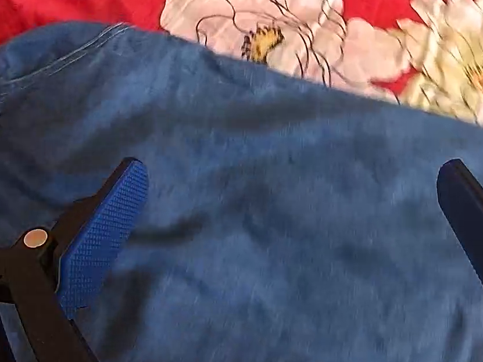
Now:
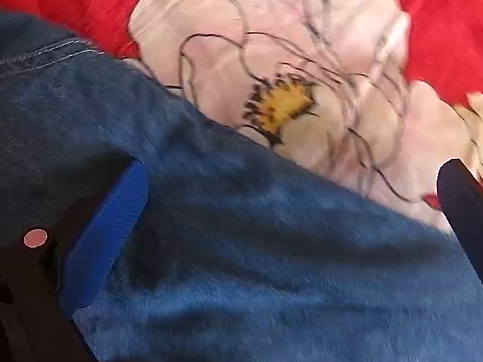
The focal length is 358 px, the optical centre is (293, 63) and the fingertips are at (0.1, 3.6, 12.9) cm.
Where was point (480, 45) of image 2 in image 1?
out of view
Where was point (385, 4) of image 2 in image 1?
out of view
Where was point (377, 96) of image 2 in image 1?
[324, 30]
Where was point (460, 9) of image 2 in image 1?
out of view
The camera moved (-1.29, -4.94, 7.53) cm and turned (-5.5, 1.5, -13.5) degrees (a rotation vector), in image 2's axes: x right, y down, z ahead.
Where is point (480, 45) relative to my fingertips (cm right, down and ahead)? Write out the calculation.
Same point in image 1: out of view, so can't triangulate
Estimated depth ≈ 16.3 cm
Right of the camera ≈ 9.5 cm
Down from the camera ≈ -0.9 cm
From the fingertips = (right, down, depth) − fingertips = (9.5, -0.9, 16.3) − (0.1, 3.6, 12.9) = (9.4, -4.5, 3.4) cm
Between the fingers? no
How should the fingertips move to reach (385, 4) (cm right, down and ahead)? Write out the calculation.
Same point in image 1: out of view, so can't triangulate
Estimated depth ≈ 15.6 cm
Right of the camera ≈ 4.2 cm
Down from the camera ≈ -2.7 cm
From the fingertips = (right, down, depth) − fingertips = (4.2, -2.7, 15.6) − (0.1, 3.6, 12.9) = (4.1, -6.3, 2.7) cm
Between the fingers? no
